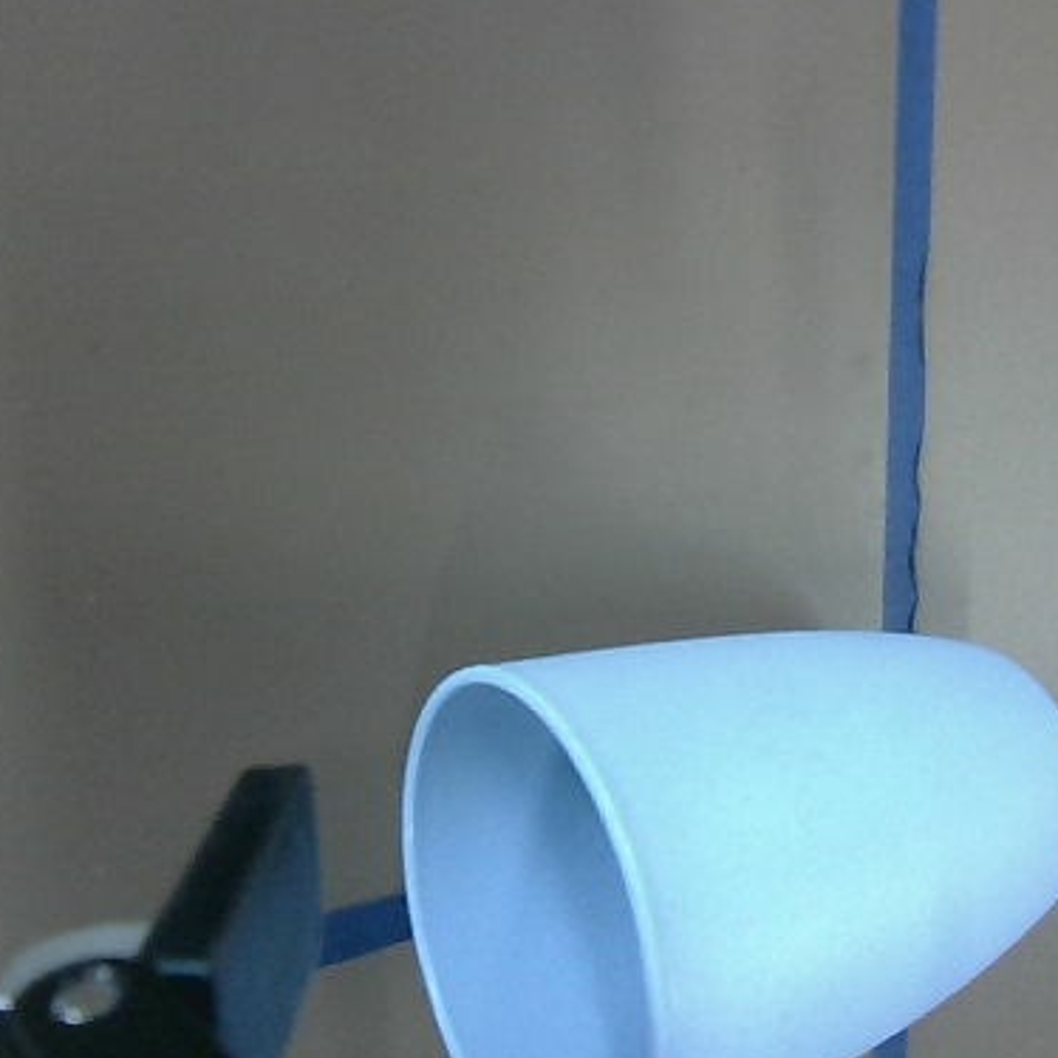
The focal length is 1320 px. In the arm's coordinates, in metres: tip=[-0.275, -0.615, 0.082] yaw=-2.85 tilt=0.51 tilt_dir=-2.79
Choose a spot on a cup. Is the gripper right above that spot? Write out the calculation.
Cup: at (708, 864)
Spot straight below the gripper: (608, 733)
Error right in the image ~ 0.009 m
Error up in the image ~ -0.016 m
Image right, in the arm's axes = (cos(yaw), sin(yaw)) = (cos(-2.85), sin(-2.85)) = (-0.958, -0.287)
Image up, in the arm's axes = (-sin(yaw), cos(yaw)) = (0.287, -0.958)
Move = error right * image right + error up * image up = 0.009 * (-0.958, -0.287) + (-0.016) * (0.287, -0.958) = (-0.013, 0.013) m
New position = tip + move = (-0.275, -0.615) + (-0.013, 0.013) = (-0.288, -0.602) m
Length of the move = sqrt((-0.013)**2 + 0.013**2) = 0.018 m
Lined up (within 0.02 m)? 0.018 < 0.02, so yes
